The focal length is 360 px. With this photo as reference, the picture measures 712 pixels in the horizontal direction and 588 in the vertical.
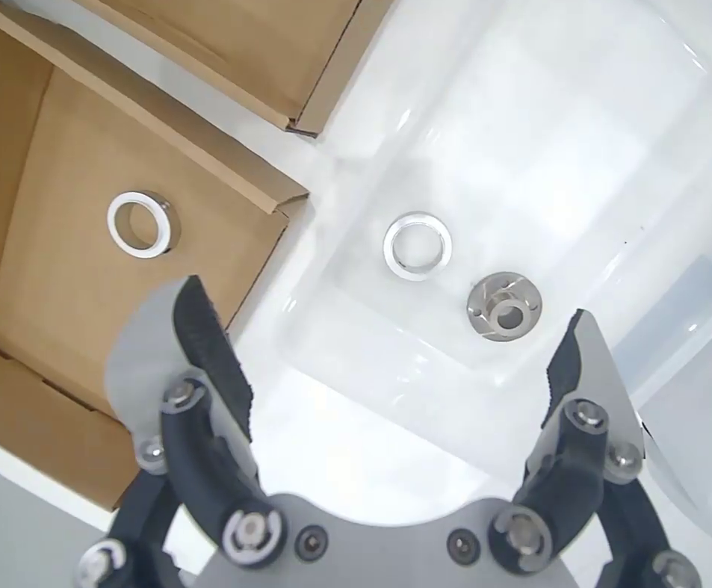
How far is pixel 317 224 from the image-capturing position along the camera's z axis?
0.267 metres

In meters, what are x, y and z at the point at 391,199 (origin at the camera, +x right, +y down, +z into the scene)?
(0.026, -0.068, 0.254)

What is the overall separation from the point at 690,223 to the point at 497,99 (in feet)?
0.552

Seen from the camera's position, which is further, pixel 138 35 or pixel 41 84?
pixel 41 84

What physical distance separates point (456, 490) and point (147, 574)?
0.335 m

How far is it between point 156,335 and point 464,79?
9.16 inches

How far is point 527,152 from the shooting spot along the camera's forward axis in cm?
23.1

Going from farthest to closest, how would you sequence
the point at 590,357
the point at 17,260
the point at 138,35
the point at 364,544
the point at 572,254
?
the point at 17,260
the point at 572,254
the point at 138,35
the point at 590,357
the point at 364,544

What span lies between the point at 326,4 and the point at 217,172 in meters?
0.129

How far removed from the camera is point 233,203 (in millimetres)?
268

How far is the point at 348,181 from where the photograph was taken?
25.4cm

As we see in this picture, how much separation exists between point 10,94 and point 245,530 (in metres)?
0.334

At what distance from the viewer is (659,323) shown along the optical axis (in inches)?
10.16

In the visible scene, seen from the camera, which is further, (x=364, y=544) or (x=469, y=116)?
(x=469, y=116)

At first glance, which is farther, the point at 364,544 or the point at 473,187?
the point at 473,187

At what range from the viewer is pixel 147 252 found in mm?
276

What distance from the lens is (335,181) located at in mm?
255

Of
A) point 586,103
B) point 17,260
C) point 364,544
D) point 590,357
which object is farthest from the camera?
point 17,260

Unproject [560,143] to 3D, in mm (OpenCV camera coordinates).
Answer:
(138, -101, 226)

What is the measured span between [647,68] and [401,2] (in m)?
0.163

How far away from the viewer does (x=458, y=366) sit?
292 mm

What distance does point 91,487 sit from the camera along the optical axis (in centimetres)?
31.5

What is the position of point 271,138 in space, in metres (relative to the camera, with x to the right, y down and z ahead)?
(-0.059, -0.108, 0.252)
